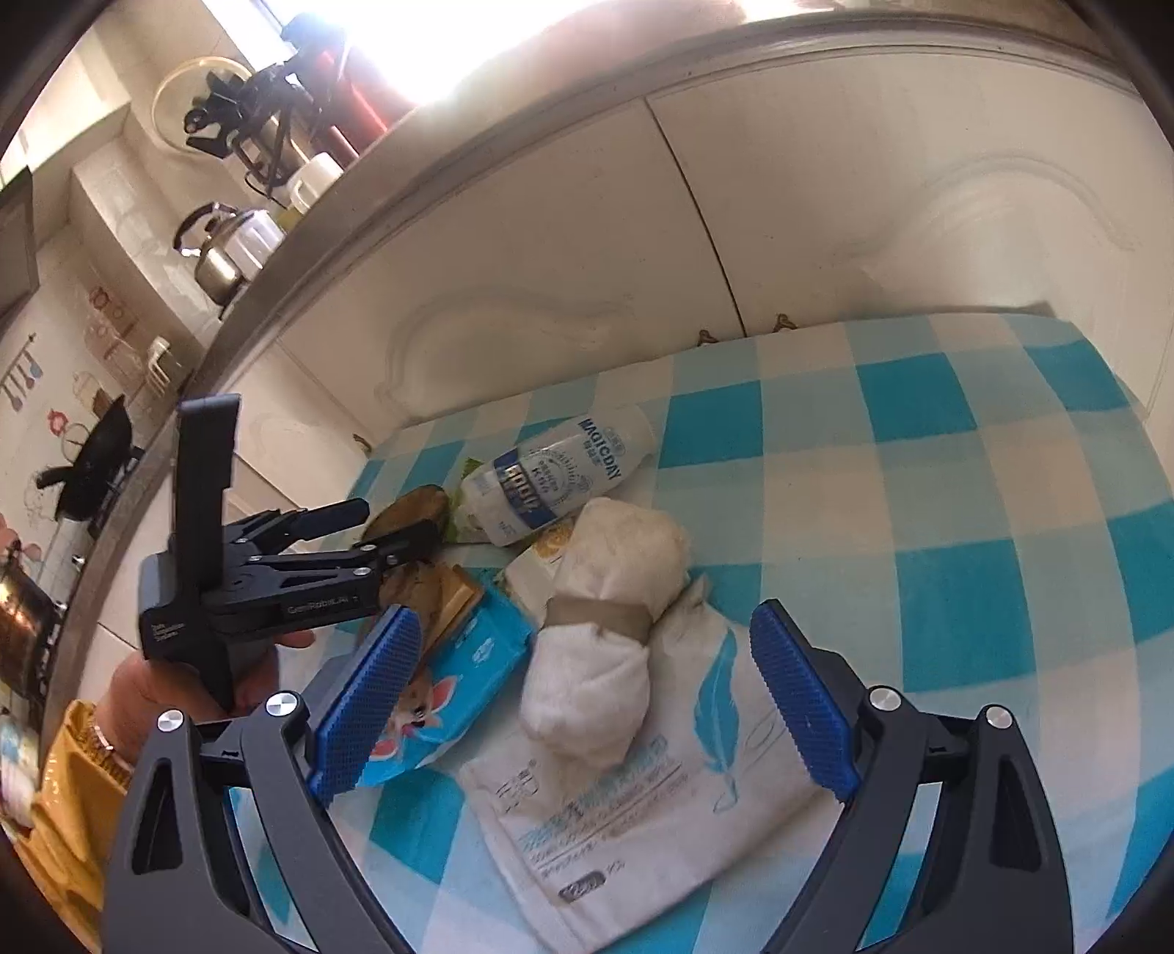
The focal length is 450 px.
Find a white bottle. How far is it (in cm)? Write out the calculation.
Pixel: (544, 478)
Edge pixels: (472, 517), (648, 422)
Size in pixels = sqrt((648 - 472)**2 + (517 - 422)**2) = 200 px
Actual size ~ 9.8 cm
Depth = focal length * actual size / size in pixels = 450 * 9.8 / 200 = 22.1 cm
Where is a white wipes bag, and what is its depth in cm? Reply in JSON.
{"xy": [593, 853], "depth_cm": 11.7}
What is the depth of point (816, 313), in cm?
24.2
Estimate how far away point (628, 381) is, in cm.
29.2
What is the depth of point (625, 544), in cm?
15.5
